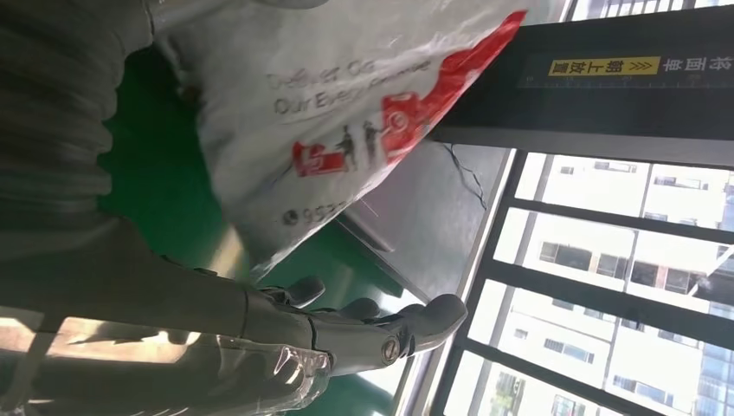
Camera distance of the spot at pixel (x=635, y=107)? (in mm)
About 323 mm

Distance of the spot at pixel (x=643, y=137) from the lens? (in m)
About 0.312 m

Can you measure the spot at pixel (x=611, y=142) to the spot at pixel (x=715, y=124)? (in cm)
About 6.8 cm

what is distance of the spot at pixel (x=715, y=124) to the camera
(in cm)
About 28.8 cm

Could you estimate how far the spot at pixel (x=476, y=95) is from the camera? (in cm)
About 41.1 cm

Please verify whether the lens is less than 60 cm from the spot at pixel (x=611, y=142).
Yep

